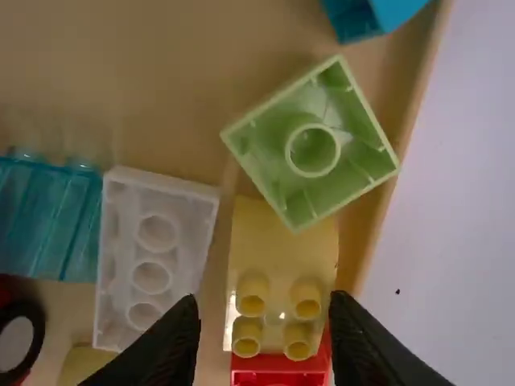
Check whether the yellow block at 282,240 sits less than 5 centimeters away from the jaw tips. Answer: Yes.
Compute the distance from the fingertips to the red block at 282,371. (in cm) Answer: Around 2.2 centimeters.
Which side of the fingers is the light green block at 354,129 on, and how far over in cm? Answer: Right 2.2 centimeters.
What forward advance puts the fingertips level with the light green block at 354,129 in cm? Answer: Around 0.8 centimeters.
Based on the wrist camera, what up or down move of the end effector aligns it with the light green block at 354,129 in cm? Answer: Up 5.3 centimeters.
